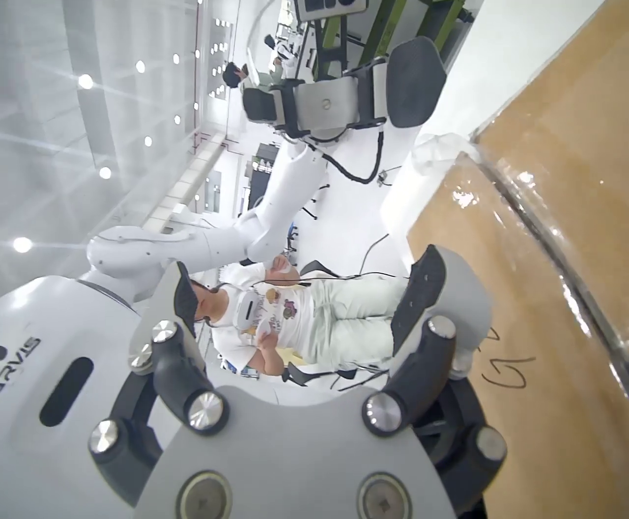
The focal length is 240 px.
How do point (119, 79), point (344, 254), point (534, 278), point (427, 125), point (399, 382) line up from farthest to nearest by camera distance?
point (119, 79) > point (344, 254) > point (427, 125) > point (534, 278) > point (399, 382)

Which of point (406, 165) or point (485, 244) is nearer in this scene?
point (485, 244)

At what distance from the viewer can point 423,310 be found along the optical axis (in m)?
0.081

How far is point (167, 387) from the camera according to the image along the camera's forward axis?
2.44 inches

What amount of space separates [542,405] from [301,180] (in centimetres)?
38.8

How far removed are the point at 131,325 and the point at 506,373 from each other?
40.2cm

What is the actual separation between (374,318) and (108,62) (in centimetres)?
599.5

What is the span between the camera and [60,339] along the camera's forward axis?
23.0cm

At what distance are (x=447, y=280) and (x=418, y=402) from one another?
0.039 m

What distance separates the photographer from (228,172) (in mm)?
6116

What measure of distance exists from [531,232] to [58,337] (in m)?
0.432

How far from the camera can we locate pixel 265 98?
0.179 meters

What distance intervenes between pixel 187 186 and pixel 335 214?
16.122ft

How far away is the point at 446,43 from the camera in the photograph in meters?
1.328

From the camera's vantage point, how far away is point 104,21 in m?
3.441

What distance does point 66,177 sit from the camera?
380.3cm

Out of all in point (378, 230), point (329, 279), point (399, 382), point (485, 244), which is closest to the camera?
point (399, 382)

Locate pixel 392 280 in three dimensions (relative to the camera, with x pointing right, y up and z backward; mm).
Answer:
(322, -118, -873)

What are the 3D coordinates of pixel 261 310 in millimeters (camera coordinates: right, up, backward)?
(-194, -256, -985)

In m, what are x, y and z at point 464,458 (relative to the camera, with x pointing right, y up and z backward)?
(0.041, -0.054, -0.055)

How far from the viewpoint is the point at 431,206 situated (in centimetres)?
24.6

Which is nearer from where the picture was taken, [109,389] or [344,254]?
[109,389]
